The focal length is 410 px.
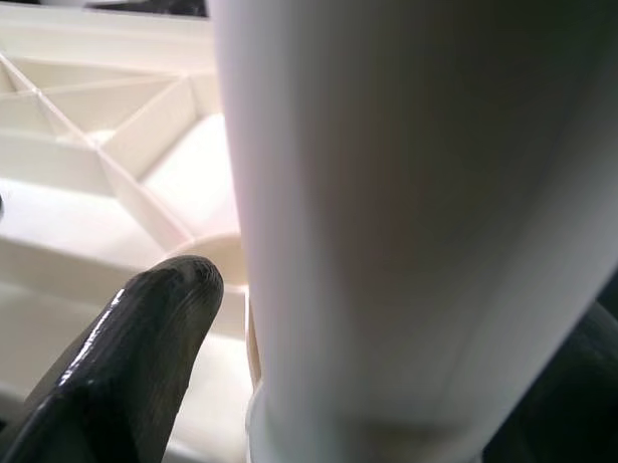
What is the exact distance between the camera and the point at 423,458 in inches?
2.57

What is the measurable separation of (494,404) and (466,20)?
0.054 m

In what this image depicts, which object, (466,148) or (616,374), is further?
(616,374)

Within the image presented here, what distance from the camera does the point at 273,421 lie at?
73 mm

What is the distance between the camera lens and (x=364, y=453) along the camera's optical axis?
0.065 metres

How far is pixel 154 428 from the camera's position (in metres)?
0.062

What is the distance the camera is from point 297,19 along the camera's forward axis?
0.035m

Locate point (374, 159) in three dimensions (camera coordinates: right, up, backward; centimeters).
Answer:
(0.6, 0.7, -3.7)

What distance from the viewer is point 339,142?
3.8cm

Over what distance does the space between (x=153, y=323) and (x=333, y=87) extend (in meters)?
0.049

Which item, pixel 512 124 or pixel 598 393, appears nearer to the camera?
pixel 512 124

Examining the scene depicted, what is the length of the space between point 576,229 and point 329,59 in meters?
0.030

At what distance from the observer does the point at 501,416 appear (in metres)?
0.063

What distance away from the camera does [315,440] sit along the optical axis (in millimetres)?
67

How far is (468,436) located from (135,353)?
5.3cm

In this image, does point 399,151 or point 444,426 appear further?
point 444,426

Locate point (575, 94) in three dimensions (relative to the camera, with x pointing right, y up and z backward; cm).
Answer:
(2.2, 1.1, -3.3)

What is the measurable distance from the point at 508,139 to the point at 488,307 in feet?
0.073

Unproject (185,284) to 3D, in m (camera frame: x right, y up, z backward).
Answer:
(-0.023, -0.010, -0.076)

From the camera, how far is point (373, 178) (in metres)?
0.038
